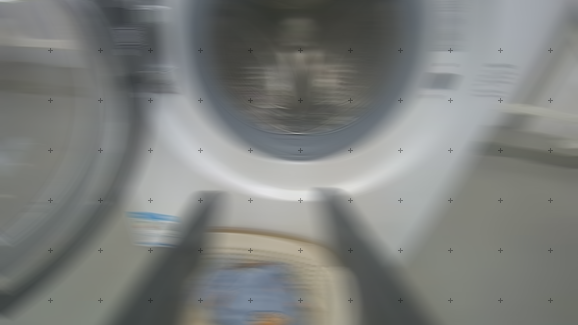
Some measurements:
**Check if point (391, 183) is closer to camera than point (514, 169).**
Yes.

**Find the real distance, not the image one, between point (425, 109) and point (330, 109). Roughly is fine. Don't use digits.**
One hundred forty-two millimetres.

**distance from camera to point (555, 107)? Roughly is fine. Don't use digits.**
One thousand two hundred seventy-three millimetres.

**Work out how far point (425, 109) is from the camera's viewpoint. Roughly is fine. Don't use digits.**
Three hundred eighty-four millimetres.

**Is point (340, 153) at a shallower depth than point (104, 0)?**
No.

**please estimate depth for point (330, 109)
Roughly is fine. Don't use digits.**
Four hundred thirty-three millimetres.

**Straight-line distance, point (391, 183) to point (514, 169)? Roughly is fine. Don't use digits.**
One thousand one hundred eight millimetres.

